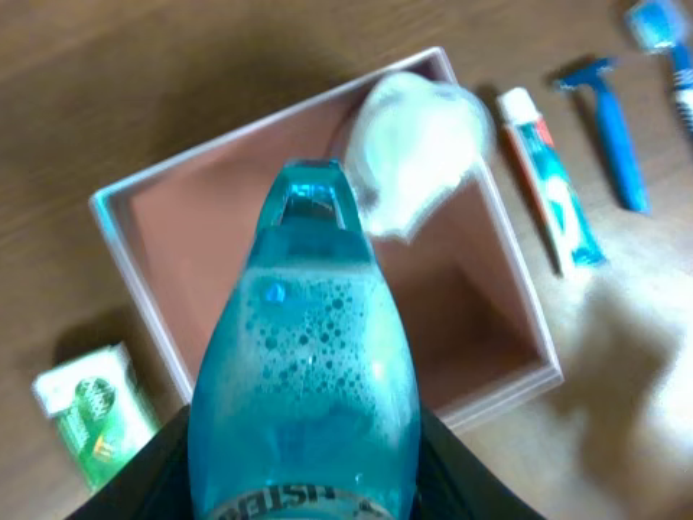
how far r the fingers from the blue toothbrush at (673, 29)

0.402 meters.

